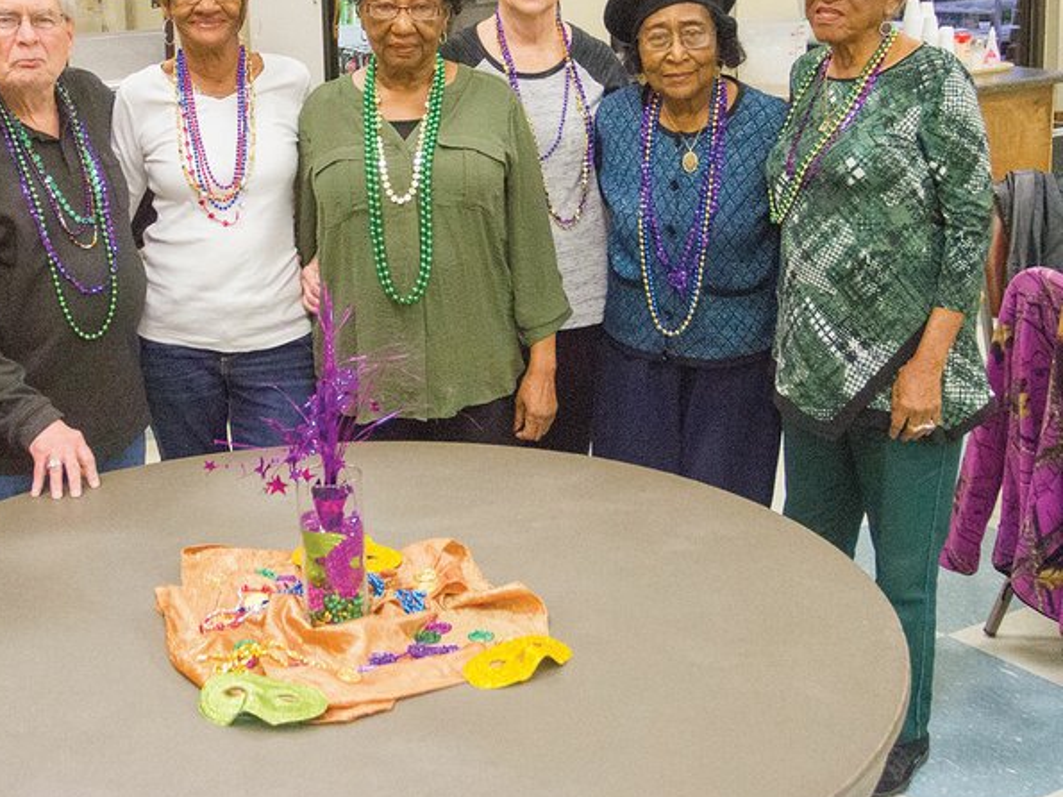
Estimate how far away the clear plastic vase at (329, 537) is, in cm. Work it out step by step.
Edges: (341, 468), (352, 620)
Physical size: about 18.8 cm
Size in the image = sqrt((352 - 341)^2 + (620 - 468)^2) = 152 px
Focal length: about 1590 px
Depth = focal length * physical size / size in the image = 1590 * 18.8 / 152 = 196.7 cm
